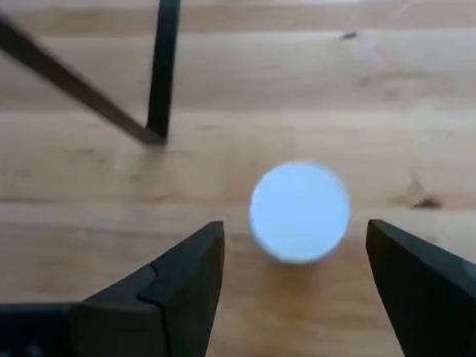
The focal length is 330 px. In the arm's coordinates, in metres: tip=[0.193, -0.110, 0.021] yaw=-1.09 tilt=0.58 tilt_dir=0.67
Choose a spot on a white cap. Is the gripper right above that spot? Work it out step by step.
White cap: at (300, 208)
Spot straight below the gripper: (301, 232)
Error right in the picture ≈ 0.001 m
Error up in the picture ≈ 0.005 m
Picture right, in the arm's axes = (cos(yaw), sin(yaw)) = (cos(-1.09), sin(-1.09)) = (0.462, -0.887)
Picture up, in the arm's axes = (-sin(yaw), cos(yaw)) = (0.887, 0.462)
Move = error right · picture right + error up · picture up = 0.001 · (0.462, -0.887) + 0.005 · (0.887, 0.462) = (0.005, 0.001) m
Goal = tip + move = (0.193, -0.110) + (0.005, 0.001) = (0.198, -0.109) m
Distance to move = √(0.005² + 0.001²) = 0.005 m
Lined up (within 0.02 m)? 0.005 < 0.02, so yes
